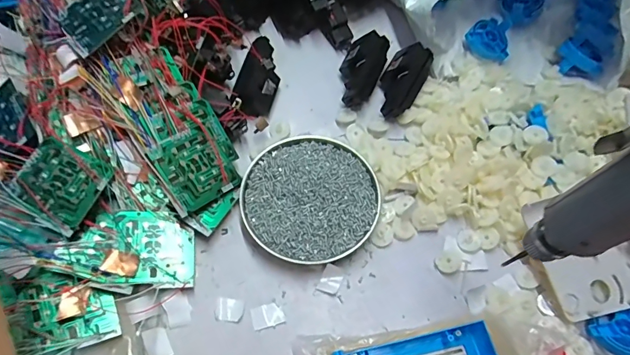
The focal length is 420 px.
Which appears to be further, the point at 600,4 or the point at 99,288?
the point at 600,4

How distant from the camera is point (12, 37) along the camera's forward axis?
0.405 meters

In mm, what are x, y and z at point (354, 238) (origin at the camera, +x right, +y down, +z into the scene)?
(37, 59, 394)

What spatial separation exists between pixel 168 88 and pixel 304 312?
255 millimetres

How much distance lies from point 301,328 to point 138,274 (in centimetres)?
15.6

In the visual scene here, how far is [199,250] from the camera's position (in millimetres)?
405

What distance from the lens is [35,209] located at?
365mm

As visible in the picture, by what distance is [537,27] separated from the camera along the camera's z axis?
1.771ft

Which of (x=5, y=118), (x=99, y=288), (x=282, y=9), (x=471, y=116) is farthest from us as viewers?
(x=282, y=9)

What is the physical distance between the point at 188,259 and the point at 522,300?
12.47 inches

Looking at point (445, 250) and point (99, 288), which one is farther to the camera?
point (445, 250)

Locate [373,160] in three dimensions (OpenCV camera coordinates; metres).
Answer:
(0.061, -0.018, 0.447)

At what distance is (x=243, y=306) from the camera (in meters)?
0.382

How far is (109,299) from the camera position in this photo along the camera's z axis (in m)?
0.360

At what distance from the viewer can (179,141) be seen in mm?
406

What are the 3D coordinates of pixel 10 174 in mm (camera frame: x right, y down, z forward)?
(-278, -2, 374)

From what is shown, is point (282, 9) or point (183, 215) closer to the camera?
point (183, 215)

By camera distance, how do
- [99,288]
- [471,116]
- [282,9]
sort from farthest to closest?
[282,9], [471,116], [99,288]

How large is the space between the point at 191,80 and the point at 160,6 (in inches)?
3.05

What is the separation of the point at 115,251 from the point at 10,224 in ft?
0.292

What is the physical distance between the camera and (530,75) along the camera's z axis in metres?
0.501

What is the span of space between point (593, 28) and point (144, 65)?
490 mm

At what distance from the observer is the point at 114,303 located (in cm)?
36.0
